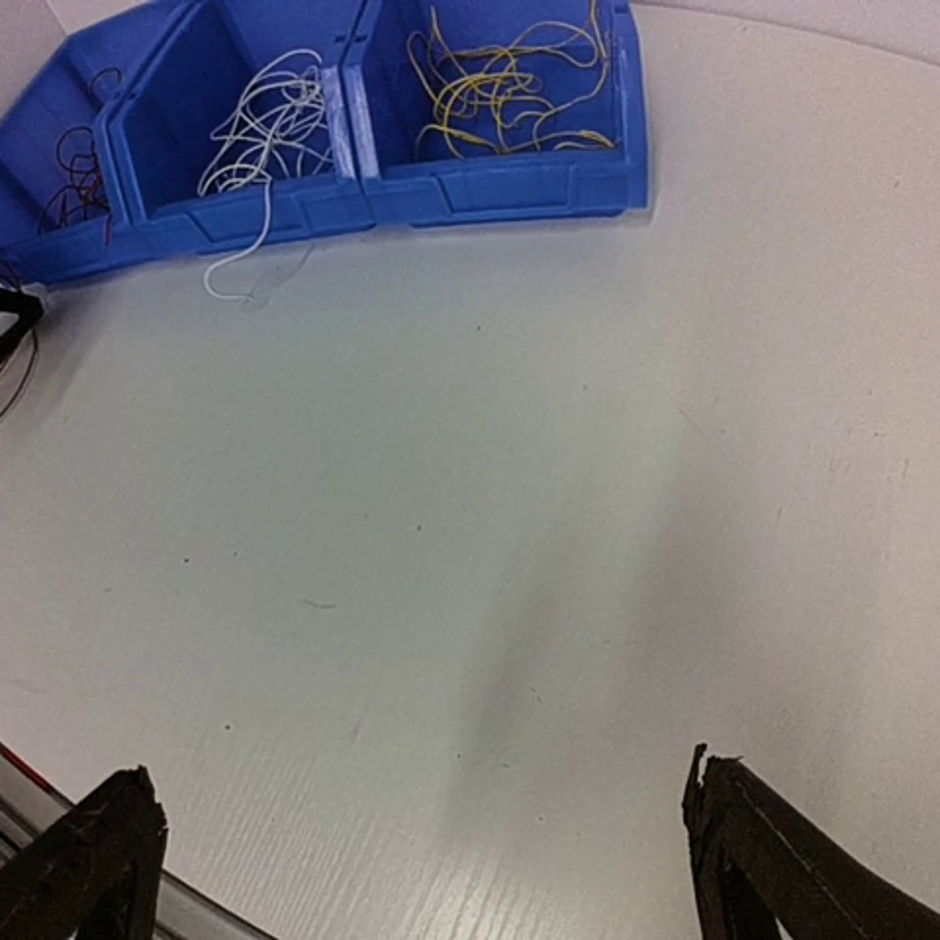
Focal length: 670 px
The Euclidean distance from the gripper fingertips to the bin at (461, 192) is 0.322 m.
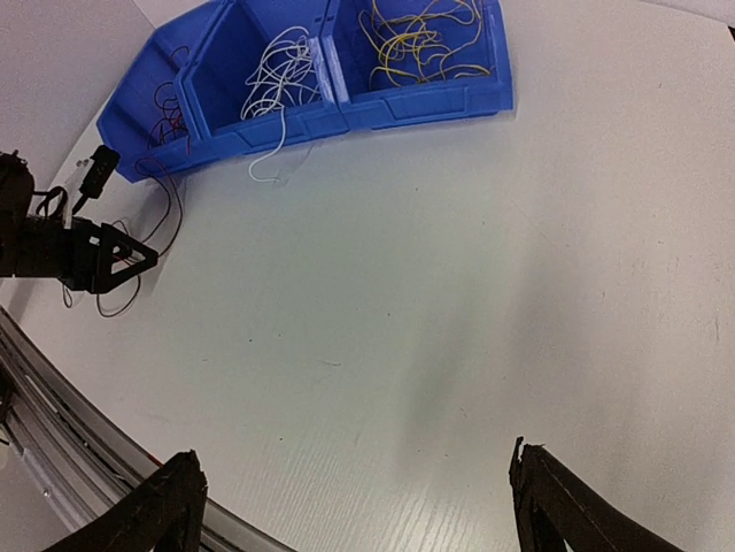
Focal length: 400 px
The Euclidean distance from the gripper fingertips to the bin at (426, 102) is 0.310 m.
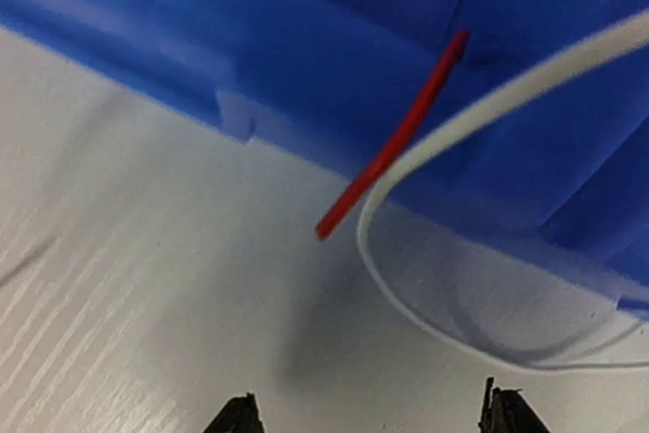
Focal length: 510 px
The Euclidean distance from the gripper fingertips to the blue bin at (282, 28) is 0.077 m.
